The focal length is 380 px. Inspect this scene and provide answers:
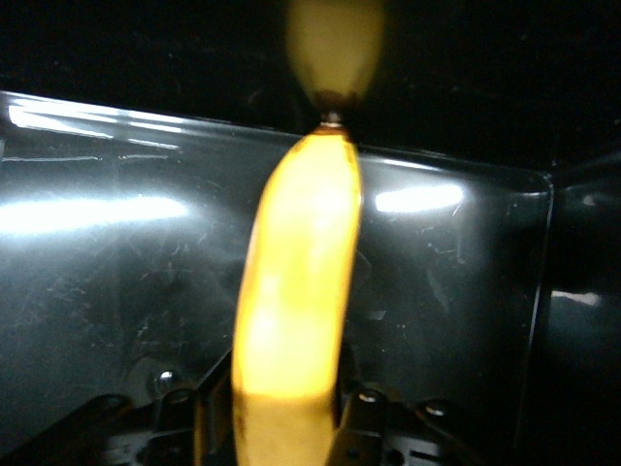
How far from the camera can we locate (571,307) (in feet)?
0.473

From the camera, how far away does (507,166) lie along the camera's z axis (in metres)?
0.157

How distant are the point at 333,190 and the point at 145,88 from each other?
0.078 metres

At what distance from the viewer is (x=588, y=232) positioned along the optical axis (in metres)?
0.141

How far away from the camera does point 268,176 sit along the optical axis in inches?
6.10

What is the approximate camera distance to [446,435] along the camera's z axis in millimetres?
98

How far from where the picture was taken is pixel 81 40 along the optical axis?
0.346ft

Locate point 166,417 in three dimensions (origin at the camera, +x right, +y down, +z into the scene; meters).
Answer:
(-0.042, 0.052, 0.107)

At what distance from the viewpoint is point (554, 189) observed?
0.158 meters

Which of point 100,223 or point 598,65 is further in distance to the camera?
point 100,223

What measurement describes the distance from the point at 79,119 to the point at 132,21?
7.9cm

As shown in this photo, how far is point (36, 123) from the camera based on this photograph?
0.152 m

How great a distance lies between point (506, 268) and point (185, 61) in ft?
0.474

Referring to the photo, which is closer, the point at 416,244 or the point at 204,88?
the point at 204,88

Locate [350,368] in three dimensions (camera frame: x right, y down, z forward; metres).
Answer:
(0.014, 0.049, 0.140)

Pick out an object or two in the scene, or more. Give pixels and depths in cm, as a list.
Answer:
- glossy box wall (116, 291): 15.4 cm
- banana (301, 282): 11.9 cm

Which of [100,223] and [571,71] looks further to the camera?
[100,223]

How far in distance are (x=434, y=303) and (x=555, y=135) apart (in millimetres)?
76
